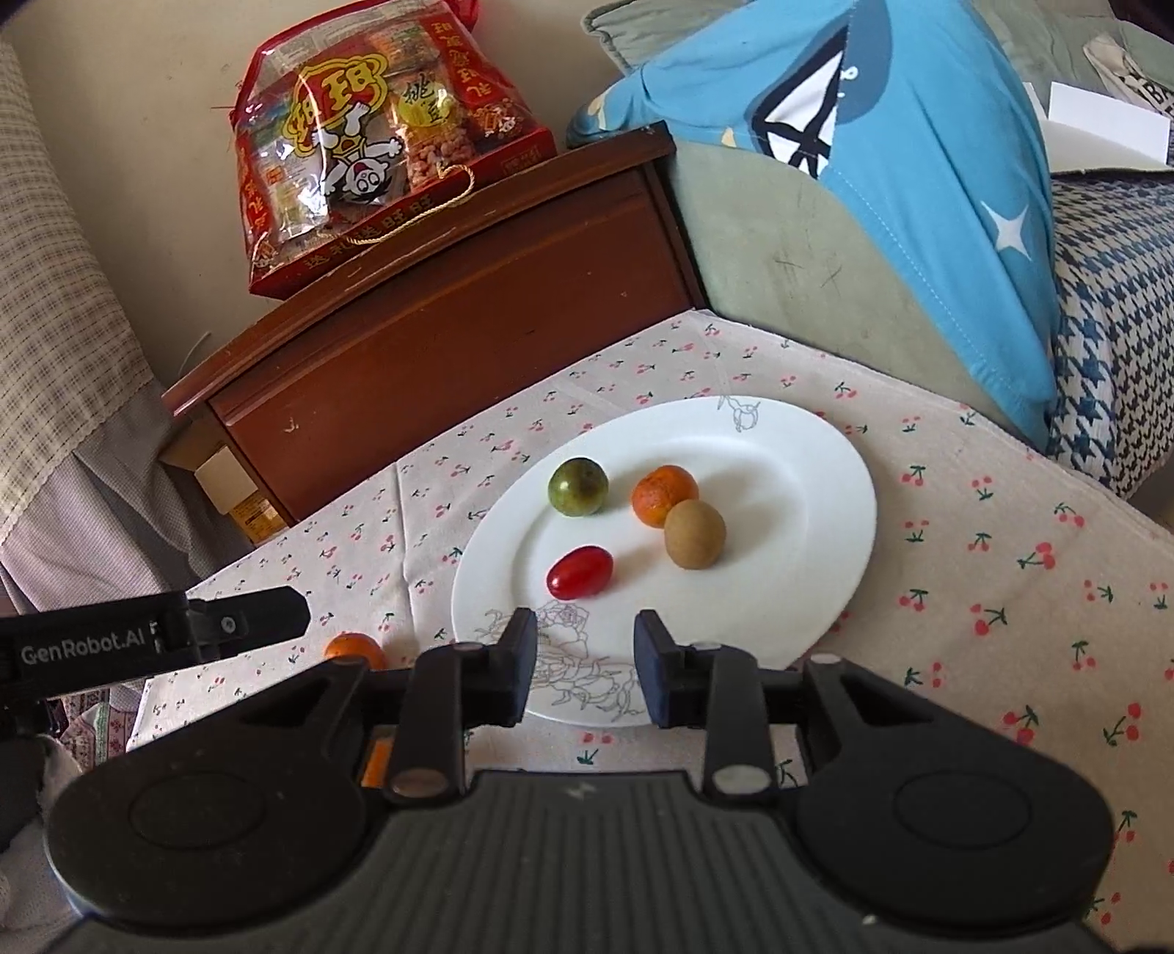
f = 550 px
Which side should I shove the white plate at (x=830, y=527) from, right or left, so it slides out of the frame across the more distant side edge?
Right
To drop the white plate at (x=830, y=527) out of the shot soonest, which way should the camera pan, right or left?
Left
